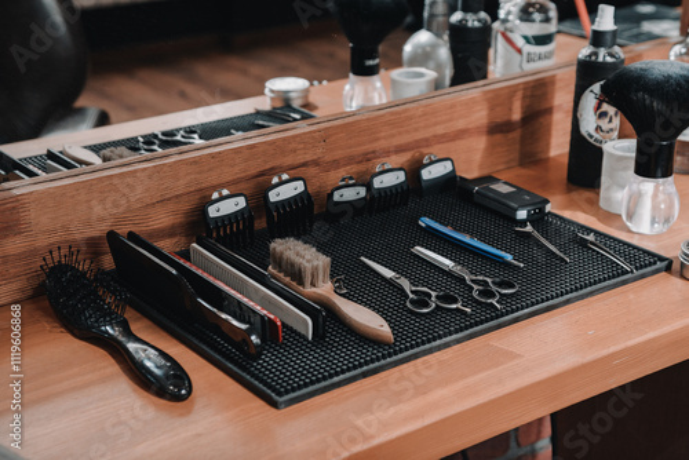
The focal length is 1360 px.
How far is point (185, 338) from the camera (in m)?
1.194
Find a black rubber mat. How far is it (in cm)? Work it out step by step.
Location: (407, 325)
Edge pixels: (196, 350), (667, 259)
Size in pixels = √((667 - 196)² + (350 - 259)²) = 480 px
True size ≈ 44.2 cm
Depth = focal length · true size / size in pixels = 1360 · 44.2 / 480 = 125.2 cm
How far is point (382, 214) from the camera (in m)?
1.425
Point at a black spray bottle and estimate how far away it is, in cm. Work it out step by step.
Location: (590, 105)
Edge pixels: (583, 186), (607, 4)
Size in pixels = √((607 - 583)² + (186 - 4)²) = 184 px
True size ≈ 19.8 cm
Depth = focal length · true size / size in pixels = 1360 · 19.8 / 184 = 146.3 cm
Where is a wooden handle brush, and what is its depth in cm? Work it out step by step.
Location: (321, 288)
Edge pixels: (270, 244), (389, 343)
Size in pixels = √((389 - 270)² + (343 - 244)²) = 155 px
True size ≈ 13.9 cm
Depth = focal length · true size / size in pixels = 1360 · 13.9 / 155 = 122.0 cm
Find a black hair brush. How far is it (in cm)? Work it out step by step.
Location: (108, 320)
Edge pixels: (43, 258), (186, 398)
Size in pixels = √((186 - 43)² + (398 - 258)²) = 200 px
True size ≈ 17.9 cm
Depth = focal length · true size / size in pixels = 1360 · 17.9 / 200 = 121.7 cm
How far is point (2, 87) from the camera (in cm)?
125.7
